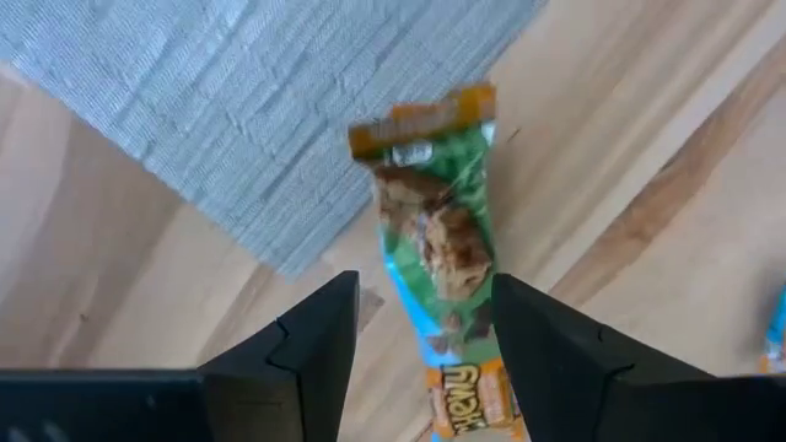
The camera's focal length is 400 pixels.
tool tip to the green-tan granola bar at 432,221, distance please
2.0 cm
